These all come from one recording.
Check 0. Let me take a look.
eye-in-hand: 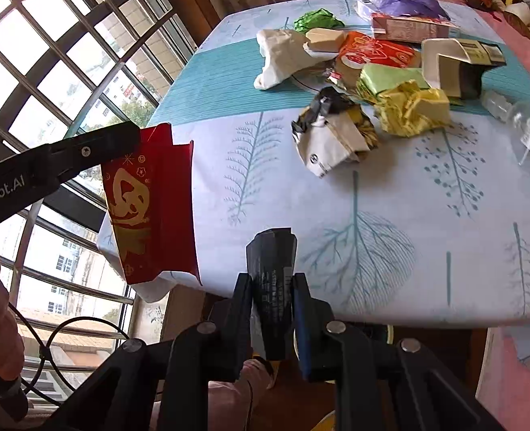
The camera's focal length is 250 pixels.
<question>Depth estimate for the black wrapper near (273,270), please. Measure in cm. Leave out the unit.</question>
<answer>11.2</answer>
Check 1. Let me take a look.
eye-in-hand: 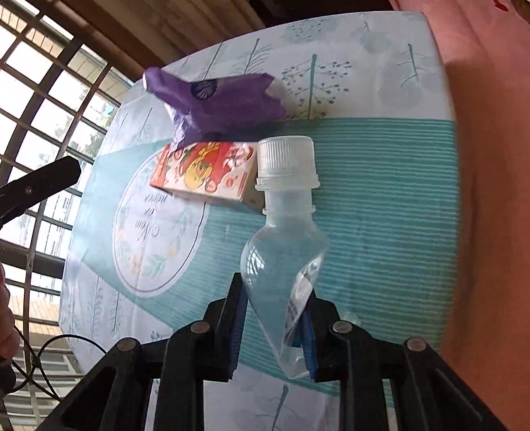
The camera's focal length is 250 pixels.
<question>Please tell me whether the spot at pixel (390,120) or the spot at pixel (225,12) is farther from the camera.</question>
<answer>spot at pixel (225,12)</answer>
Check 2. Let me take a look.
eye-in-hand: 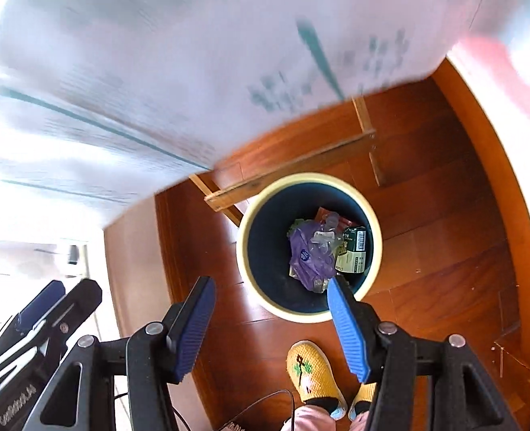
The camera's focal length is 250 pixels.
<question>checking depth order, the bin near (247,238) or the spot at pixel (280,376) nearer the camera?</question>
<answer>bin near (247,238)</answer>
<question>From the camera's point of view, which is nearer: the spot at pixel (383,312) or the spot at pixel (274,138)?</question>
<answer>spot at pixel (383,312)</answer>
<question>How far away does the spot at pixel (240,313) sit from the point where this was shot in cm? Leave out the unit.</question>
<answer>70.0</answer>
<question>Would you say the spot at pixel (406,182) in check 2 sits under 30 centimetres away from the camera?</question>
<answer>No</answer>
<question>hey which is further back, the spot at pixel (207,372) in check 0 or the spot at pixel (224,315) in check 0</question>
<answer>spot at pixel (224,315) in check 0</answer>
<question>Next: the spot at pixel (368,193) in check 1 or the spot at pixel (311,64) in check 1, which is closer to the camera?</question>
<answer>spot at pixel (368,193) in check 1</answer>
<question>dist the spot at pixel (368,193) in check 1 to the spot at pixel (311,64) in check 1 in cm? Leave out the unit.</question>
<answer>18.0</answer>
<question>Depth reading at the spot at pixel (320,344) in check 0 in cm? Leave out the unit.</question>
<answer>7.2</answer>
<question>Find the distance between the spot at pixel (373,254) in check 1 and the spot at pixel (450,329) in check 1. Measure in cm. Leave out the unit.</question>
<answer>8.5</answer>
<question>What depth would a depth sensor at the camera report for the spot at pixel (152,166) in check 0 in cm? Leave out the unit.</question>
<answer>15.2</answer>
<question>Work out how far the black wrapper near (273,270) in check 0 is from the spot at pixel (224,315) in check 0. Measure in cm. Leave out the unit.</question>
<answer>3.3</answer>
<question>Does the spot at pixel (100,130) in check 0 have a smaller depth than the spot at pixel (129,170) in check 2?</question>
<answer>Yes</answer>
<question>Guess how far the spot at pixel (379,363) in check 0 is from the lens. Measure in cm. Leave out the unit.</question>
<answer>6.3</answer>
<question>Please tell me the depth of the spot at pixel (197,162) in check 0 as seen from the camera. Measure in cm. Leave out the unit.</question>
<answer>29.4</answer>
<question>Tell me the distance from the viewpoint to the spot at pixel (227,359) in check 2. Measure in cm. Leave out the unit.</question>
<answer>69.7</answer>
